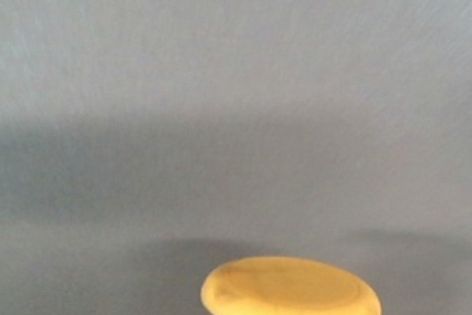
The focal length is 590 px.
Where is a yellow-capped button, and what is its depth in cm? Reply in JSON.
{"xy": [292, 306], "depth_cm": 12.1}
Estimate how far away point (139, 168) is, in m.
0.188
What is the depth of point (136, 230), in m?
0.193
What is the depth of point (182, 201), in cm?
19.0
